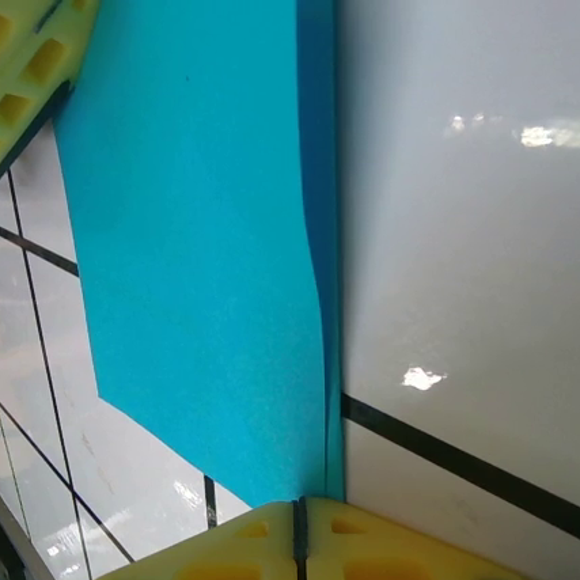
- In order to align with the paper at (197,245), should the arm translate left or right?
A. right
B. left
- B. left
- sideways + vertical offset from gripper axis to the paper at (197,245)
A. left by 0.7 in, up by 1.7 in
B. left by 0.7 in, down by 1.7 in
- A. left by 0.7 in, up by 1.7 in
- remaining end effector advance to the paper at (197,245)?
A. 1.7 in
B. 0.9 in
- B. 0.9 in
